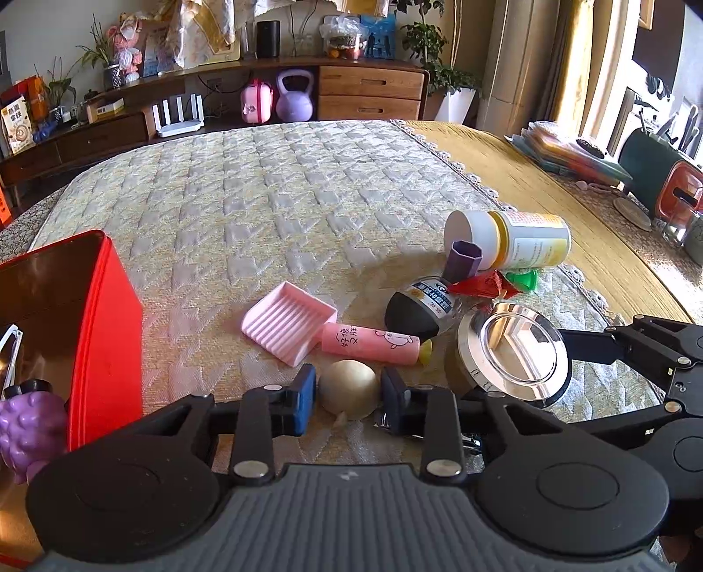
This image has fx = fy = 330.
I'd like the distance from the camera to pixel column 409, row 403.
1) 9.8 cm
2) 2.1 cm
3) 4.6 cm
1

Which object, pixel column 452, row 70 or the cream ball at column 349, row 387, has more distance to the camera?
1) pixel column 452, row 70
2) the cream ball at column 349, row 387
1

does pixel column 82, row 377 sit further than 20 cm away from the lens
1) Yes
2) No
2

From the dark bottle at column 419, row 308, how far is the pink tube at column 369, row 343?
1) 4.0 cm
2) 6.2 cm
3) 14.5 cm
4) 9.4 cm
1

Which object lies further away from the lens, the pink ribbed tray at column 288, row 323 or the quilted cloth at column 263, row 198?
1) the pink ribbed tray
2) the quilted cloth
2

